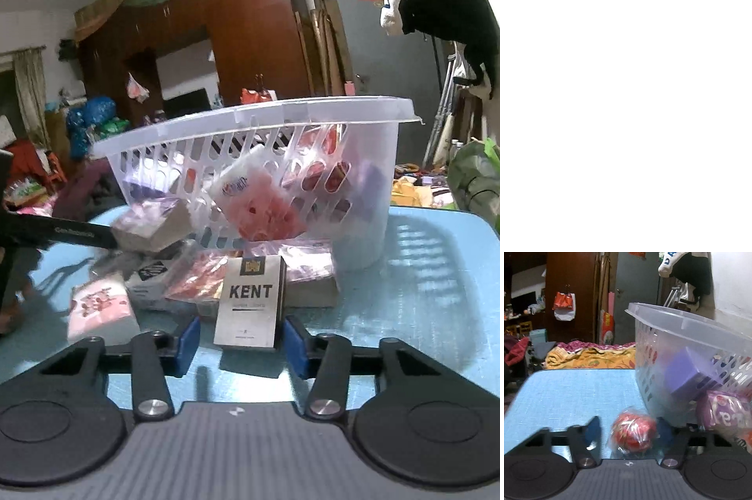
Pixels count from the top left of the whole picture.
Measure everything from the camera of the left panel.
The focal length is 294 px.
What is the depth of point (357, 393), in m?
0.120
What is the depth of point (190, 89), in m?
2.877
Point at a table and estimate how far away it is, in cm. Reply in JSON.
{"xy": [441, 304], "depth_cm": 16.5}
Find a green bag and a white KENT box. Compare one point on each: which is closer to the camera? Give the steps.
Green bag: pixel (488, 182), depth ≈ 59.8 cm
White KENT box: pixel (251, 304), depth ≈ 14.6 cm
Compare the depths: 14.6 < 59.8
Closer to the camera: white KENT box
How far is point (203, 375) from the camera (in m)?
0.158
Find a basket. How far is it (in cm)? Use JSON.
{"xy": [264, 119], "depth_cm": 16.8}
